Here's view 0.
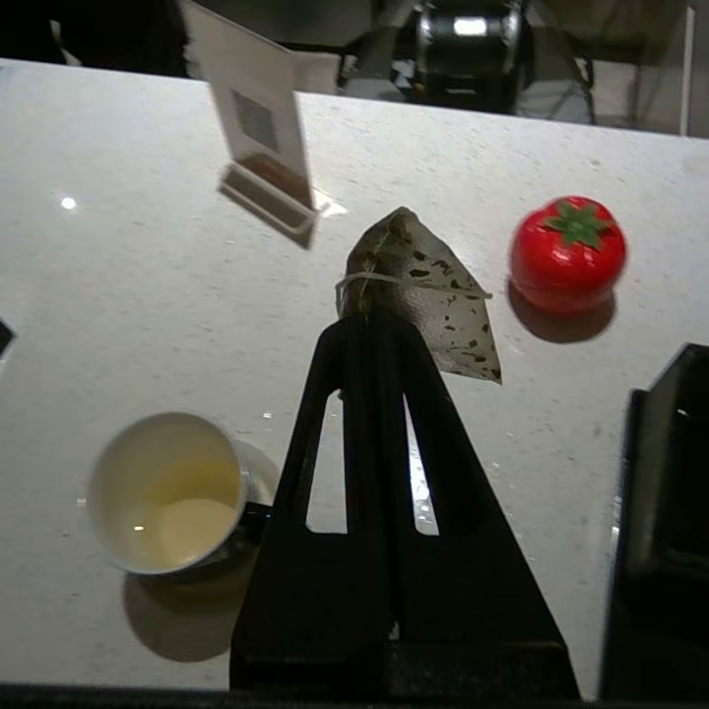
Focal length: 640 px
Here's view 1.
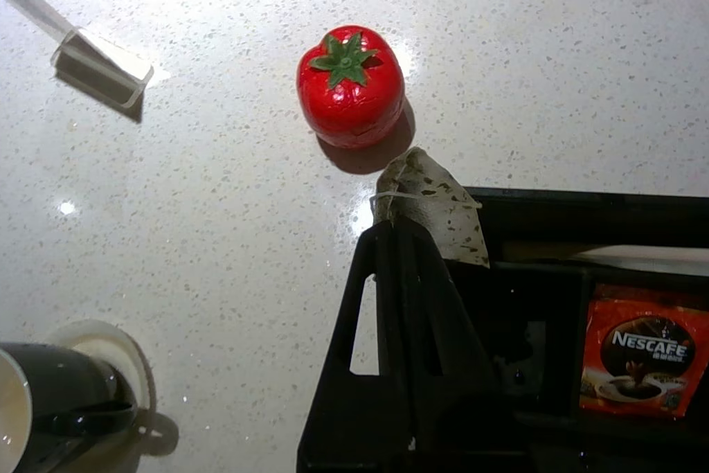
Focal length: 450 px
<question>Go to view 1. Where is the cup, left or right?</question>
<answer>left</answer>
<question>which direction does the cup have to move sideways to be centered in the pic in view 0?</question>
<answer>right</answer>
